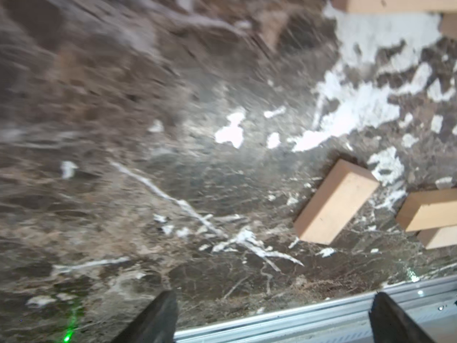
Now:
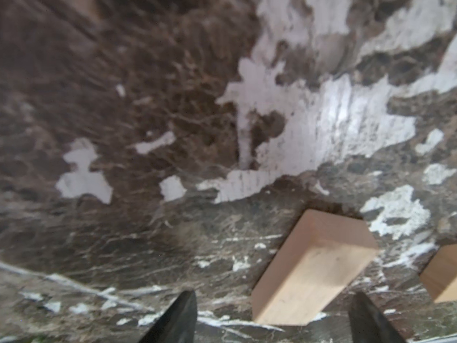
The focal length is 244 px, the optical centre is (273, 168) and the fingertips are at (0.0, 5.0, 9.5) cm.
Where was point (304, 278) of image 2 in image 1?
[337, 200]
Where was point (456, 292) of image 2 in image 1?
[418, 223]
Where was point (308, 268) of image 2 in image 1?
[341, 192]
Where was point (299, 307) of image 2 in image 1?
[328, 226]
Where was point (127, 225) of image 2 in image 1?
[240, 164]
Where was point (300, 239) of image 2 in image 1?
[336, 176]
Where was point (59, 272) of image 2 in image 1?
[185, 199]
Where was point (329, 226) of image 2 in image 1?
[352, 168]
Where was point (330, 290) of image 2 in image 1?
[349, 213]
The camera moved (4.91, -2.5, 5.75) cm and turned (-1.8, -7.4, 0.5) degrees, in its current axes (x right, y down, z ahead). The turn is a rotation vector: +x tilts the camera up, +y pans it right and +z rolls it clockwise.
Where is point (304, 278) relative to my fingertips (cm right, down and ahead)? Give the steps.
Match in image 1: (337, 200)
Lens distortion: small
Without the rotation = (337, 200) rotated by (1.8, 7.4, -0.5) degrees = (372, 193)
Parallax in y = 193 - 278 = -85 px
Pixels from centre = 193 - 168 = 25 px
Depth = (focal length * move down - pixels from centre * move ahead) / parallax = (244 * (-2.5) - 25 * 5.75) / (-85) = (-610 - 143.75) / (-85) = -753.75 / (-85) = 8.9 cm
Right of the camera ≈ 1.1 cm
Down from the camera ≈ 3.7 cm
From the fingertips = (right, down, depth) - fingertips = (1.1, 3.7, 8.9) - (0.0, 5.0, 9.5) = (1.1, -1.3, -0.6) cm
Between the fingers? maybe
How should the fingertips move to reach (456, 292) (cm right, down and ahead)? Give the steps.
Match in image 1: (418, 223)
Lens distortion: small
Without the rotation = (418, 223) rotated by (1.8, 7.4, -0.5) degrees = (464, 218)
Parallax in y = 218 - 292 = -74 px
Pixels from centre = 218 - 168 = 50 px
Depth = (focal length * move down - pixels from centre * move ahead) / parallax = (244 * (-2.5) - 50 * 5.75) / (-74) = (-610 - 287.5) / (-74) = -897.5 / (-74) = 12.1 cm
Right of the camera ≈ 9.1 cm
Down from the camera ≈ 5.8 cm
From the fingertips = (right, down, depth) - fingertips = (9.1, 5.8, 12.1) - (0.0, 5.0, 9.5) = (9.1, 0.8, 2.6) cm
Between the fingers? no
